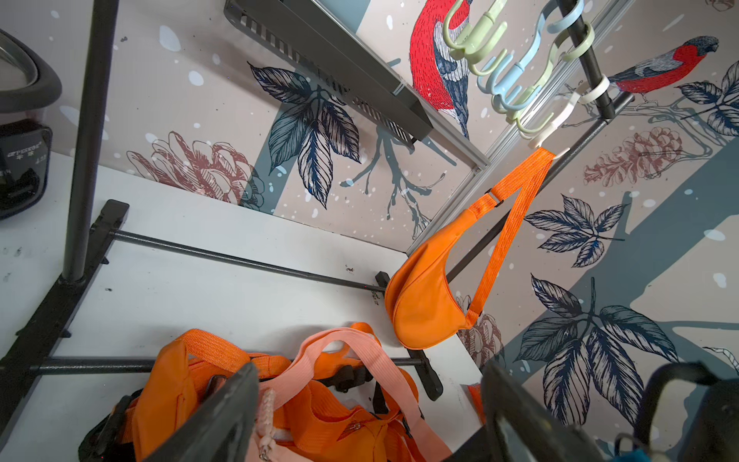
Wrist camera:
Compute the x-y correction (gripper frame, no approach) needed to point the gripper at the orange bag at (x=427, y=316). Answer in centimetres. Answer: Aligning the claw with the orange bag at (x=427, y=316) in the gripper frame takes 10.9 centimeters to the right and 26.3 centimeters down.
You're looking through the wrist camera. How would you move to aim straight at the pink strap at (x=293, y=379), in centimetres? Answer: Go 9.4 centimeters to the left and 22.3 centimeters down.
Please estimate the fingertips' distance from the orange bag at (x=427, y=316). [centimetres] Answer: Approximately 40.6 centimeters.
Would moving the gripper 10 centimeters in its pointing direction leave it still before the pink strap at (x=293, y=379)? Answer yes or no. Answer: yes
